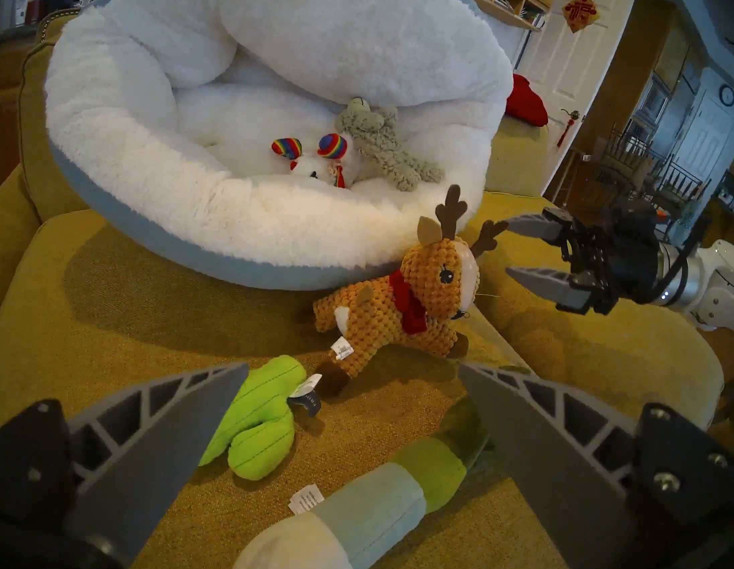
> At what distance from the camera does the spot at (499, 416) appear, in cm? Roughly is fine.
9 cm from the camera.
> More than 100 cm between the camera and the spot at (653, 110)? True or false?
True
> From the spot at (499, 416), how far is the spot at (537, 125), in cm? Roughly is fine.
approx 101 cm
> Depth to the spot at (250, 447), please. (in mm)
The camera is 195 mm from the spot at (250, 447).
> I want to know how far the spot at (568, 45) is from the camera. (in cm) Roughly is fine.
Roughly 204 cm from the viewpoint.
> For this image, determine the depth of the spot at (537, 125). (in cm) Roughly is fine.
Roughly 85 cm from the viewpoint.
